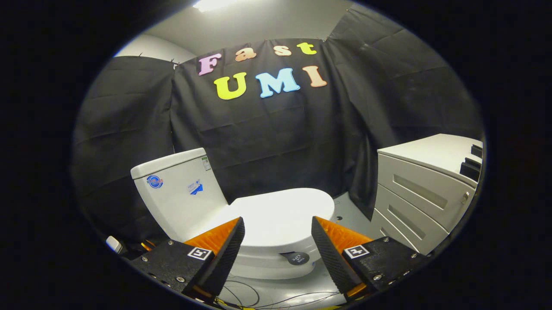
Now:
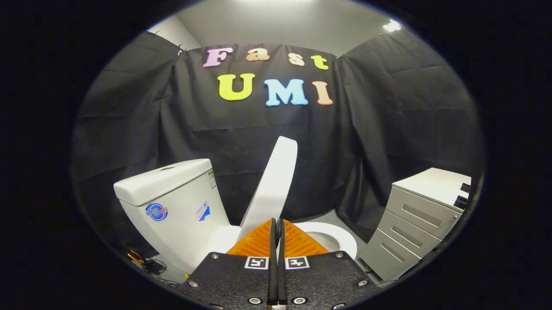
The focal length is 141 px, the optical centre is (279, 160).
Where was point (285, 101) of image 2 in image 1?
[278, 90]
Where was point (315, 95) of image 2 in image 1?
[306, 80]
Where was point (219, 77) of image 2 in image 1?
[215, 81]
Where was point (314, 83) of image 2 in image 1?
[304, 69]
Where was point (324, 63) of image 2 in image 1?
[311, 48]
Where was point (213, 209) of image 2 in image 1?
[207, 188]
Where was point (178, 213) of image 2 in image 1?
[172, 184]
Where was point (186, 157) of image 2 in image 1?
hidden
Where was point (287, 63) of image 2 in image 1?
[274, 56]
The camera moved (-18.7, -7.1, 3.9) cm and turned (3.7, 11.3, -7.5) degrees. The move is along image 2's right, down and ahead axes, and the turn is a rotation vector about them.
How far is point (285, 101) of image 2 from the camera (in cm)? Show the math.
Same point in image 1: (278, 90)
Lens distortion: too large to triangulate
Estimated depth ≈ 106.4 cm
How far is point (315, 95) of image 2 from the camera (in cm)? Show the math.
Same point in image 1: (306, 80)
Lens distortion: too large to triangulate
Estimated depth ≈ 111.8 cm
